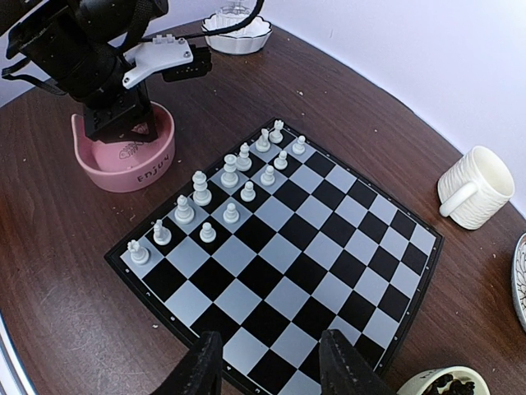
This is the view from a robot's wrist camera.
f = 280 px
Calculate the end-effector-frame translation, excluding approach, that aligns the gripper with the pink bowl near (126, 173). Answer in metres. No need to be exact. About 0.15 meters left and 0.00 meters up.
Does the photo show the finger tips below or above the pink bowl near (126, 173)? The finger tips appear below the pink bowl near (126, 173) in the photo.
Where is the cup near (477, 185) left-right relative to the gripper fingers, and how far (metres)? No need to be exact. About 0.27 meters right, I think.
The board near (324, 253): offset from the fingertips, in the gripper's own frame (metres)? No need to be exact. Shift 0.06 meters right, 0.08 meters down and 0.17 meters forward.
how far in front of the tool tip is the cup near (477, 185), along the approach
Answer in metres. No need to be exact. It's 0.21 meters.
